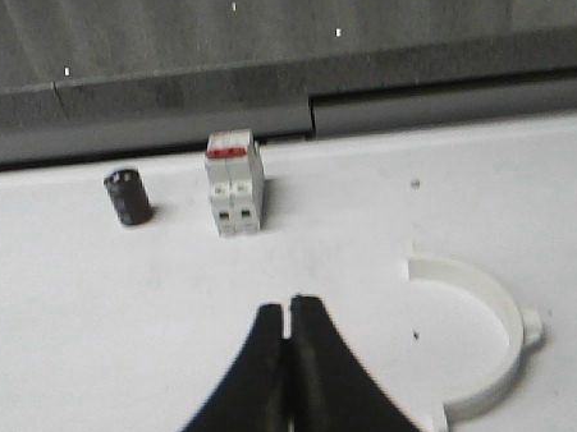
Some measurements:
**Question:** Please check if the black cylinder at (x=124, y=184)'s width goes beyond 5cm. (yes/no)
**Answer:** No

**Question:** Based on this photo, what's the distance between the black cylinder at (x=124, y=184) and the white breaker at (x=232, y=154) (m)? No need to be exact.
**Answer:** Just about 0.10m.

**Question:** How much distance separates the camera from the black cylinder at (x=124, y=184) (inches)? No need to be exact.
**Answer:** Around 20in.

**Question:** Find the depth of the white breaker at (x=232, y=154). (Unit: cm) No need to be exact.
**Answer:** Looks like 49cm.

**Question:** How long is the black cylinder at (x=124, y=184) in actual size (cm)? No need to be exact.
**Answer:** Somewhere around 5cm.

